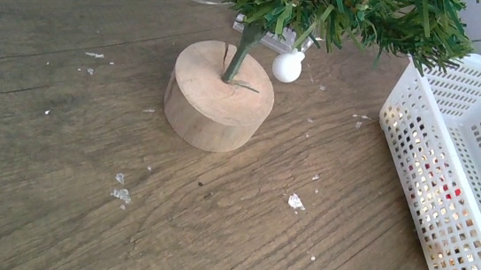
From where the picture was taken, the white bulb is about 18.3 cm away.
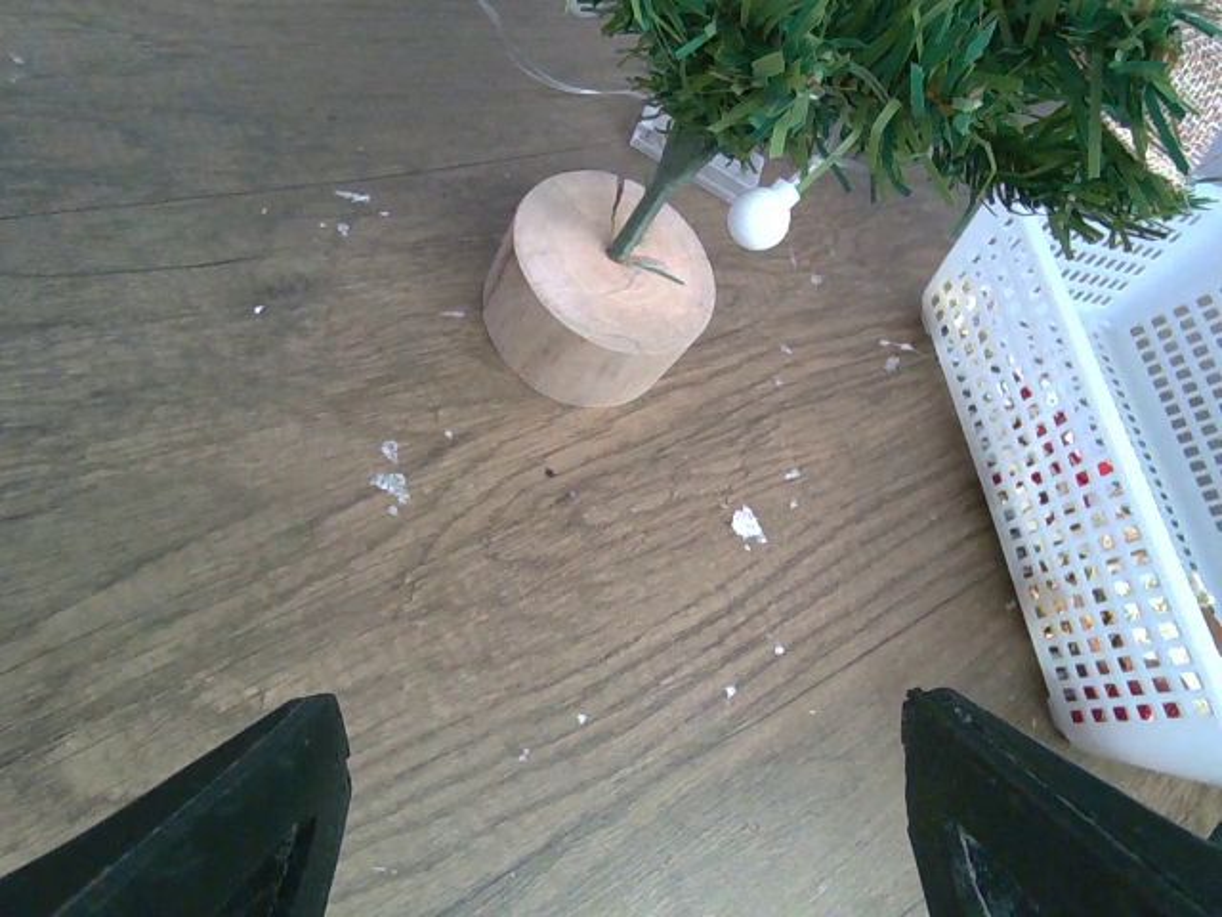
From where the picture was taken, the white ball is about 18.6 cm away.
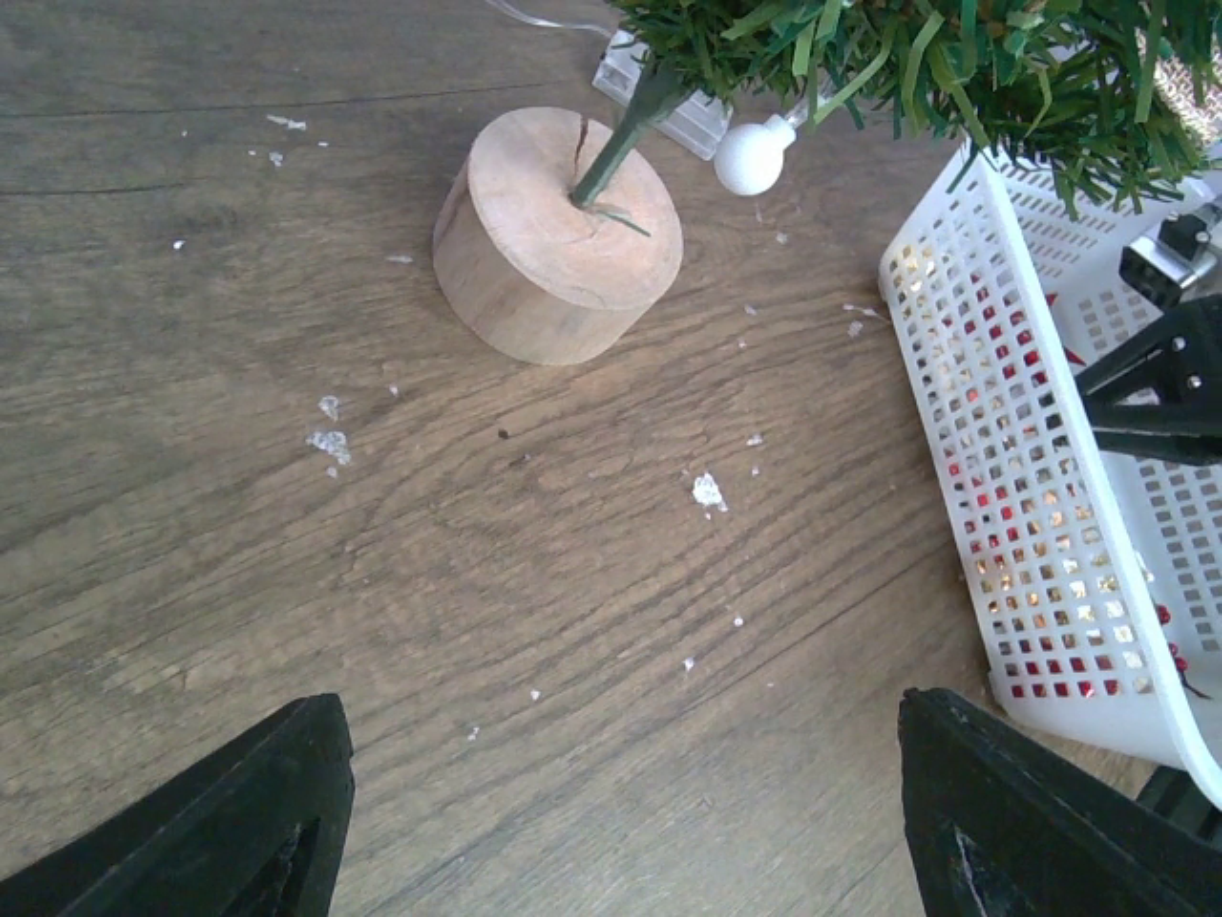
From where the picture was taken, the white bead is about 16.7 cm away.
